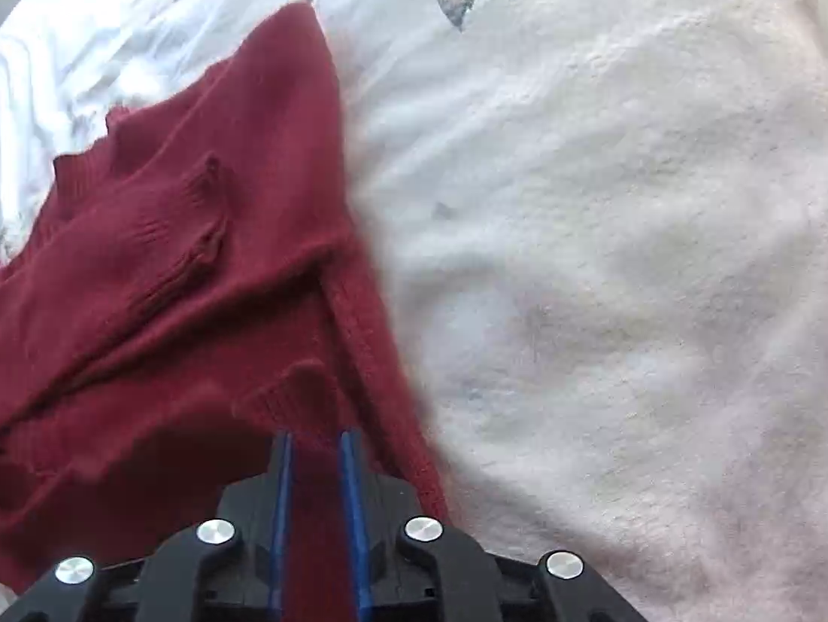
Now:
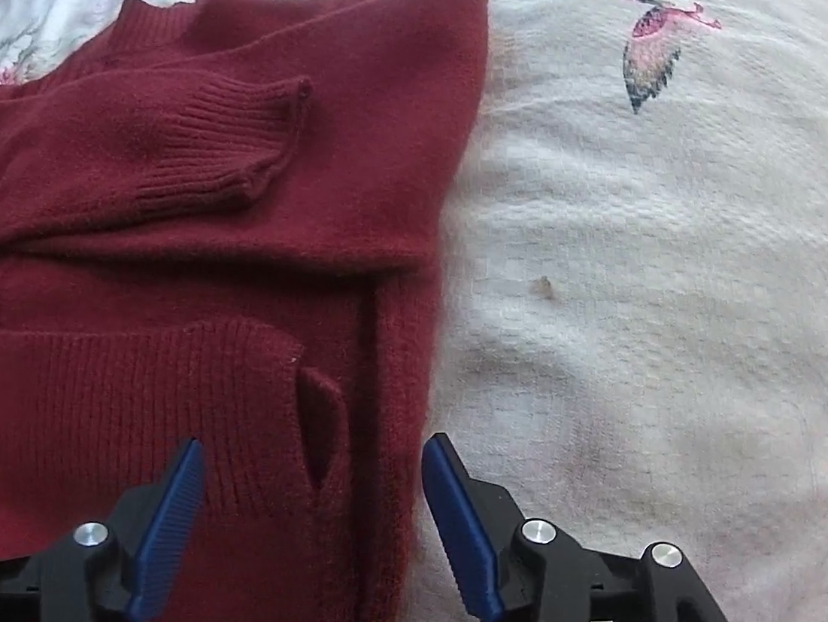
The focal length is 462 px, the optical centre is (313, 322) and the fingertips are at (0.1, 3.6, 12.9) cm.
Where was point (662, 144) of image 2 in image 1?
[492, 42]
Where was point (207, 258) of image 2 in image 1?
[198, 323]
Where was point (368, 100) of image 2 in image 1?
[259, 145]
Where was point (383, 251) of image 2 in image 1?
[307, 251]
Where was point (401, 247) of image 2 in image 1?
[320, 241]
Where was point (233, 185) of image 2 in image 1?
[192, 261]
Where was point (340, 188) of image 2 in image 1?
[264, 222]
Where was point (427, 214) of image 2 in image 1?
[331, 207]
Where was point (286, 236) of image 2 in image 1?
[243, 277]
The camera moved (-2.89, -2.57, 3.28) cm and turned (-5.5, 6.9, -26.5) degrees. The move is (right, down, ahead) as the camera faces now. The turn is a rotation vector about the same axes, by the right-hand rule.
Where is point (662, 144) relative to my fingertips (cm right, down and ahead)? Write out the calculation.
In image 1: (492, 42)
Lens distortion: too large to triangulate
Estimated depth: about 13.7 cm
Right of the camera: about 14.1 cm
Down from the camera: about -7.2 cm
Offset = (right, down, depth) - fingertips = (14.1, -7.2, 13.7) - (0.1, 3.6, 12.9) = (14.0, -10.8, 0.8) cm
Between the fingers? no
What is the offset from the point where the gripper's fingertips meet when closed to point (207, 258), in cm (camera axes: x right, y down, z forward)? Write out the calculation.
In image 1: (198, 323)
Lens distortion: small
With the camera's turn undone = (198, 323) rotated by (5.5, -6.9, 26.5) degrees = (160, 212)
Disparity in x = 160 - 207 = -47 px
Pixels from centre = 160 - 313 = -153 px
Depth = (focal length * move right - pixels from centre * move ahead) / disparity = (462 * (-2.89) - (-153) * 3.28) / (-47) = (-1335.18 - (-501.84)) / (-47) = -833.34 / (-47) = 17.7 cm
Right of the camera = (x - centre x) * depth / focal length = (207 - 313) * 17.7 / 462 = -4.1 cm
Down from the camera = (y - centre y) * depth / focal length = (258 - 322) * 17.7 / 462 = -2.5 cm
Offset = (right, down, depth) - fingertips = (-4.1, -2.5, 17.7) - (0.1, 3.6, 12.9) = (-4.2, -6.1, 4.8) cm
Between the fingers? no
